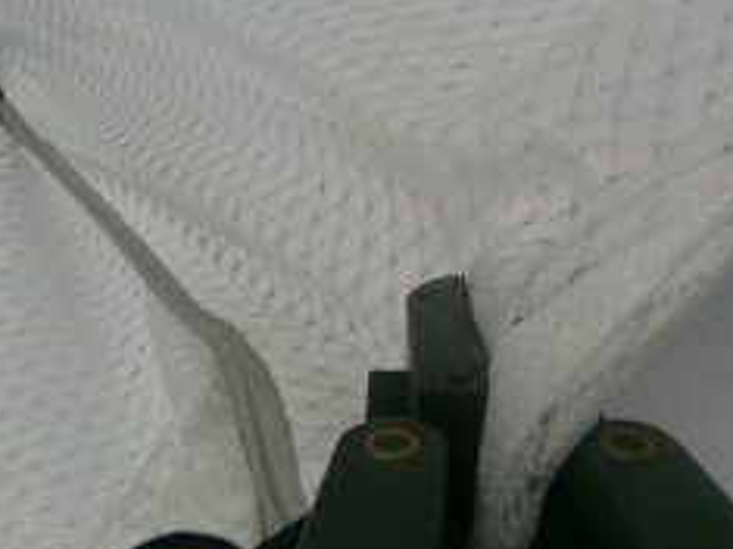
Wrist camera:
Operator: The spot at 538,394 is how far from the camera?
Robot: 7.9 cm.
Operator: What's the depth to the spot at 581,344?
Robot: 8.1 cm.
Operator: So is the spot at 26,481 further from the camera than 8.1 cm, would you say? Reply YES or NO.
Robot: YES.
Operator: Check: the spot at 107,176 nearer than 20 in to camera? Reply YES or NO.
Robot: YES.
